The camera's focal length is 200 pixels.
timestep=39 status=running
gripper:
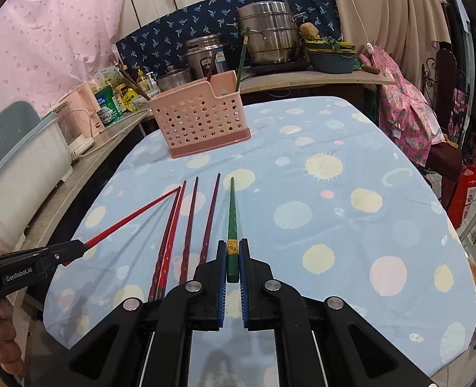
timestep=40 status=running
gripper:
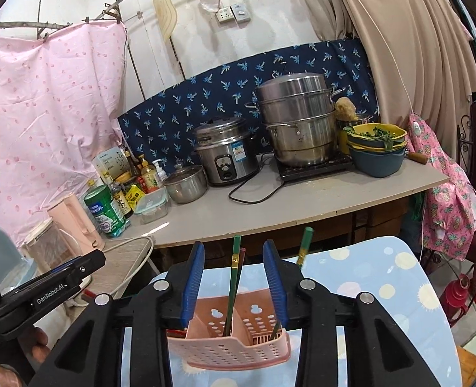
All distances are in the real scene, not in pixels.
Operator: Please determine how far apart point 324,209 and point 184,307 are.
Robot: The distance is about 0.521 m.
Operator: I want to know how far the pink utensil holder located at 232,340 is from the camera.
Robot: 0.181 m or so.
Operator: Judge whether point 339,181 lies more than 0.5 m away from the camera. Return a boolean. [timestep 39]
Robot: False
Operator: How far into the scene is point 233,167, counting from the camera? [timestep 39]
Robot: Roughly 0.349 m.
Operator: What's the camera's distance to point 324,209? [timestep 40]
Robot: The depth is 0.521 m.
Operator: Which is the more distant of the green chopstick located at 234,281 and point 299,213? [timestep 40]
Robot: I think point 299,213.
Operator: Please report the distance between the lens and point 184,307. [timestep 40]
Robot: Maybe 0.069 m.
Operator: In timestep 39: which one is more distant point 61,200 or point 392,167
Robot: That's point 61,200.
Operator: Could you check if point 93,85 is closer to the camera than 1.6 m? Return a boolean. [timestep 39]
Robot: True
